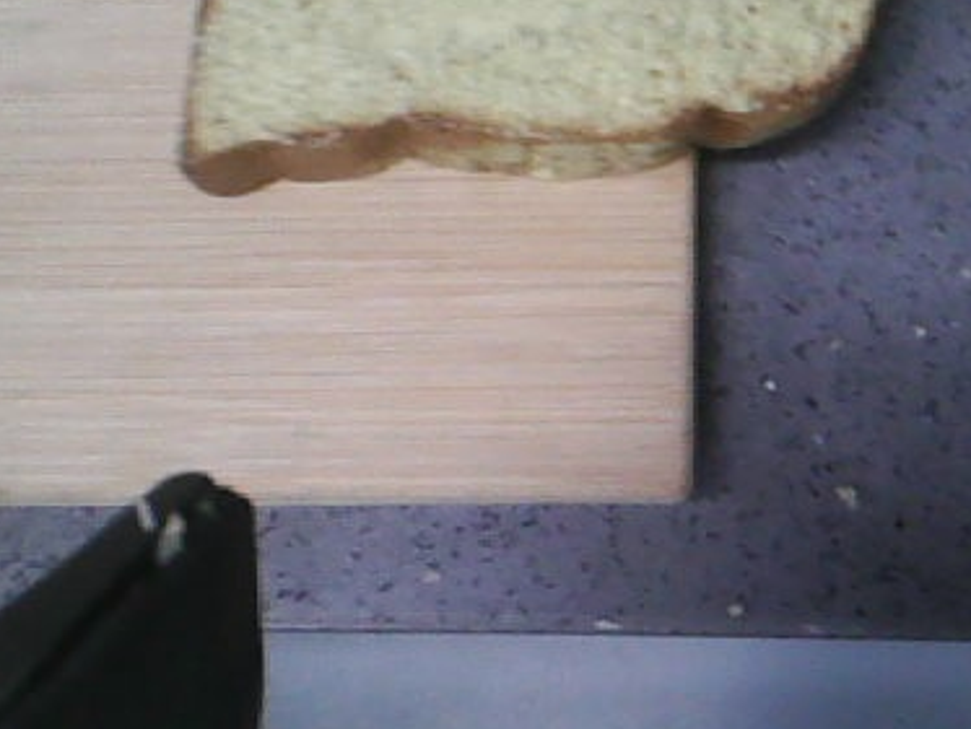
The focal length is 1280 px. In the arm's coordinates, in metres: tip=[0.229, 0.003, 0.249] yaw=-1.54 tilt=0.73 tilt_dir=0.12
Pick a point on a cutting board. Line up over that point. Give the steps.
Cutting board: pixel (22, 315)
Where the gripper would land: (689, 629)
Error right in the image ≈ -0.131 m
Error up in the image ≈ 0.063 m
Image right, in the arm's axes = (cos(yaw), sin(yaw)) = (cos(-1.54), sin(-1.54)) = (0.031, -1.000)
Image up, in the arm's axes = (-sin(yaw), cos(yaw)) = (1.000, 0.031)
Move = error right × image right + error up × image up = -0.131 × (0.031, -1.000) + 0.063 × (1.000, 0.031) = (0.059, 0.133) m
New position = tip + move = (0.229, 0.003) + (0.059, 0.133) = (0.288, 0.136) m
Length of the move = √(0.059² + 0.133²) = 0.145 m
Lined up already (within 0.02 m)? 0.145 ≥ 0.02, so no
